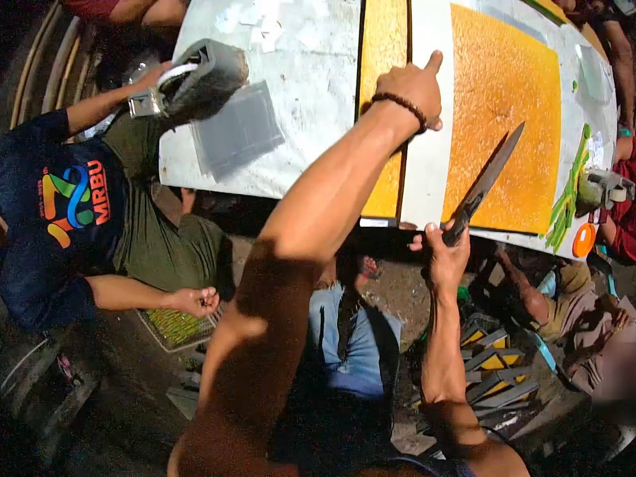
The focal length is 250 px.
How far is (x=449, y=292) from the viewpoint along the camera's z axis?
1.090 feet

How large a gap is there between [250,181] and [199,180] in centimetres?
10.2

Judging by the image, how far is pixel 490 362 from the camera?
2.337ft

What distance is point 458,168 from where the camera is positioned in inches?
13.47

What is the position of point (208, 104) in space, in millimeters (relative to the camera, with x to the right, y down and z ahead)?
(-197, -231, 349)

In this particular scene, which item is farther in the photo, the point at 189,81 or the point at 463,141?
the point at 463,141

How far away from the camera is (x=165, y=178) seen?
40.9 cm

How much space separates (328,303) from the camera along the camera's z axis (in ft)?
2.203

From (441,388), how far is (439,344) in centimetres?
8.6

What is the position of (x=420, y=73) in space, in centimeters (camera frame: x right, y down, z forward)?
(11.8, -20.2, 22.8)

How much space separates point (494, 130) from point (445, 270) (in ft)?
0.854

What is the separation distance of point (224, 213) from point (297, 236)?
0.827 metres

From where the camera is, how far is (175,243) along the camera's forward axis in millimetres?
577

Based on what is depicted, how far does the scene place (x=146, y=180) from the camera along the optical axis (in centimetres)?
58.0

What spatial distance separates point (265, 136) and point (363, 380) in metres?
0.535

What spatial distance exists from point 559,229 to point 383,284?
901mm

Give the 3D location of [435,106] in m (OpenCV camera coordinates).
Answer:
(0.129, -0.150, 0.222)

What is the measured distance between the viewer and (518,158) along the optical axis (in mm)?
315

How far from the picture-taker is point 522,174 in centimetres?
32.3
